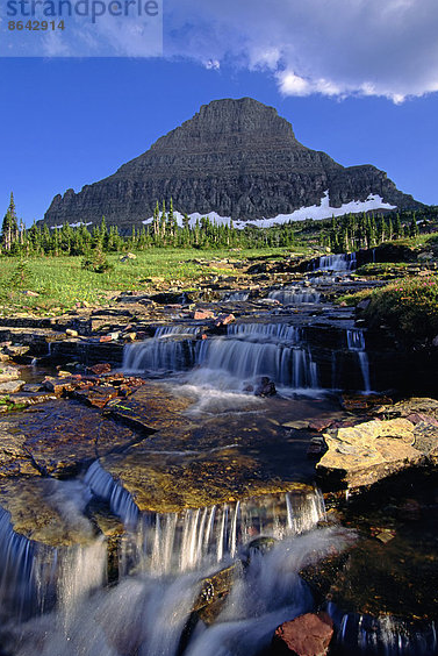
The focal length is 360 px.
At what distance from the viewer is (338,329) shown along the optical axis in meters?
12.7

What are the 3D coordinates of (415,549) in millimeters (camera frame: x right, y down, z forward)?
(2472, 2783, 4632)

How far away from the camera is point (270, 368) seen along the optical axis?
39.7 feet

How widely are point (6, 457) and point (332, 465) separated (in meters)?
5.75

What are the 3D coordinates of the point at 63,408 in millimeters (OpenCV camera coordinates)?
(-3995, 2064, 9383)

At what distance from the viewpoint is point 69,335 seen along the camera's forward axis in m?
16.9

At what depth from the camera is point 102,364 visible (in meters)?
13.5

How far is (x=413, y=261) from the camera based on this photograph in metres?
42.4

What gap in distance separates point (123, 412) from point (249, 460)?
3.73 m

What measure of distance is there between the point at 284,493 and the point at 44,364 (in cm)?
1249

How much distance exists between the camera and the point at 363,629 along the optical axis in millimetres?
3768

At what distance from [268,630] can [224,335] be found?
11.4m

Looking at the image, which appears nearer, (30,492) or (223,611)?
(223,611)

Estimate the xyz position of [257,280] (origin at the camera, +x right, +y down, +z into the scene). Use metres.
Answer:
(4.05, -5.00, 38.32)

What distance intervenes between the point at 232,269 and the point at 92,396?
134 ft

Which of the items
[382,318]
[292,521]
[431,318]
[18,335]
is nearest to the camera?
[292,521]

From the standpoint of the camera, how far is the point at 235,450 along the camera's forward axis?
684cm

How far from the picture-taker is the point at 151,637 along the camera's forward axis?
430 cm

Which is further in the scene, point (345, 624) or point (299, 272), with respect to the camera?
point (299, 272)

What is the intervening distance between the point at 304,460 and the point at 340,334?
692 cm

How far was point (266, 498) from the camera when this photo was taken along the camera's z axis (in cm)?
525

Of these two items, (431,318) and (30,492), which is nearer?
(30,492)

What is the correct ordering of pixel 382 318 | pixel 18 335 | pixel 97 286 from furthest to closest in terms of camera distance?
1. pixel 97 286
2. pixel 18 335
3. pixel 382 318
